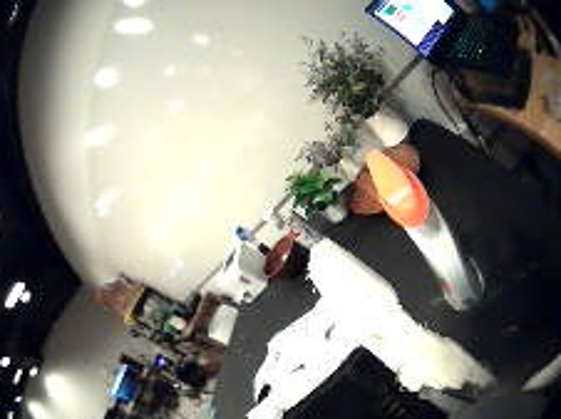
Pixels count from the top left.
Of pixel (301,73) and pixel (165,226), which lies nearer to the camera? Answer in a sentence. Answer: Pixel (301,73) is nearer.
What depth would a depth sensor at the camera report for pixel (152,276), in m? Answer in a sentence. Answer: Its depth is about 1.7 metres.
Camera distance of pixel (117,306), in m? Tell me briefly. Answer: Maybe 1.6 metres.
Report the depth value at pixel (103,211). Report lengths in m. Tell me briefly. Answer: 1.2 metres, roughly.
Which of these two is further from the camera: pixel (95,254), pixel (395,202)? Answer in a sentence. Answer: My answer is pixel (95,254).
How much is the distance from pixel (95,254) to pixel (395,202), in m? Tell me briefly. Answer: Roughly 3.2 metres.
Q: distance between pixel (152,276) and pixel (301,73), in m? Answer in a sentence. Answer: It comes to 2.2 metres.
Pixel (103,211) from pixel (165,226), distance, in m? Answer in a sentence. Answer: The distance is about 0.8 metres.
